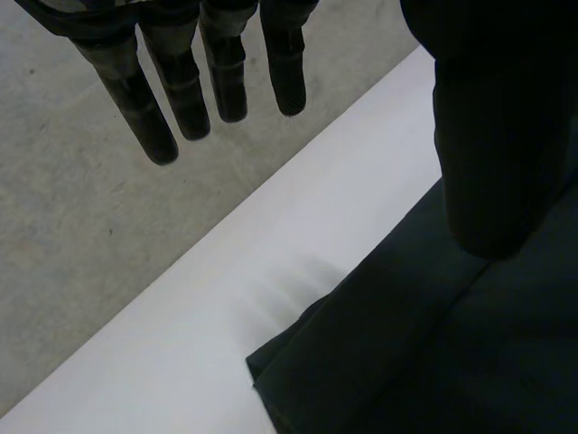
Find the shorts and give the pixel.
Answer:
[433,363]

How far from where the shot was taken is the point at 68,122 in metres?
0.478

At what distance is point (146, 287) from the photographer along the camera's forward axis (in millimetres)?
555

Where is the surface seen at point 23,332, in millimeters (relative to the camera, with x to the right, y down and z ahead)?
(-372, 157, 491)

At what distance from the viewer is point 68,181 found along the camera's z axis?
48.8 centimetres

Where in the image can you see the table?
(227, 299)

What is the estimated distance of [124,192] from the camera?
0.523m

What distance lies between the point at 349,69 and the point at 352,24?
80 millimetres

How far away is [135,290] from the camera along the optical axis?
54.9 centimetres

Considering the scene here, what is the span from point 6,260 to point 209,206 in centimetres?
28.2

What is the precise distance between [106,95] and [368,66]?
1.544 feet

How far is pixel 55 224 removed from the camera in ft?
1.606

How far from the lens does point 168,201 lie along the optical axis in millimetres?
553

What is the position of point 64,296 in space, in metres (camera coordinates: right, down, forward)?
(-0.325, 0.110, 0.507)

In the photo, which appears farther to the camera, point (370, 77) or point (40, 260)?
point (370, 77)

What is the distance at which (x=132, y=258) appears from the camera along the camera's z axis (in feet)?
1.774

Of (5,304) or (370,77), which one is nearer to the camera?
(5,304)

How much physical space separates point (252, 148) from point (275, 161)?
0.153ft
